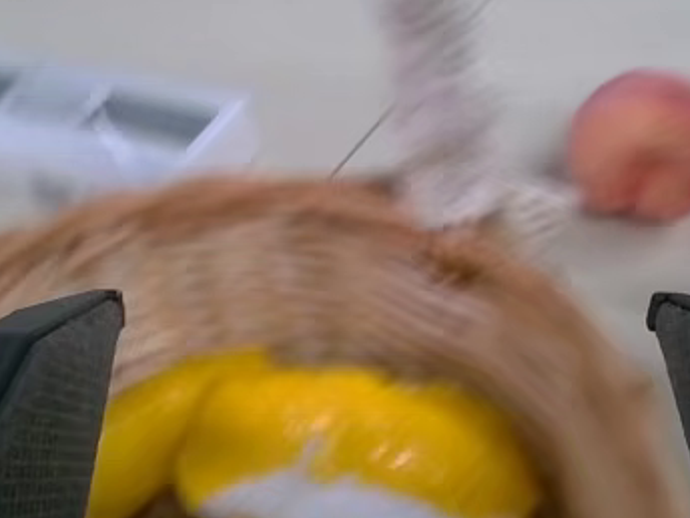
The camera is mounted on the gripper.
In this picture, how far from the camera is the surface at [402, 274]? Report lengths in mm. Answer in JSON.
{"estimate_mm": 203}
depth of the surface at [13, 159]
Report lengths in mm. Answer in JSON.
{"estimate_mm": 354}
Which has the lower depth value, the surface at [79, 346] or the surface at [410, 107]? Answer in JSON.
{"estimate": "surface at [79, 346]"}
How far does the surface at [514, 496] lie from the point of view of this shot? Report lengths in mm. Answer in JSON.
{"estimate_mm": 190}
distance camera the surface at [207, 286]
Report lengths in mm. Answer in JSON.
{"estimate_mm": 242}
What is the distance between the camera and the surface at [99, 280]? Report lengths in mm. Answer in JSON.
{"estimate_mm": 233}
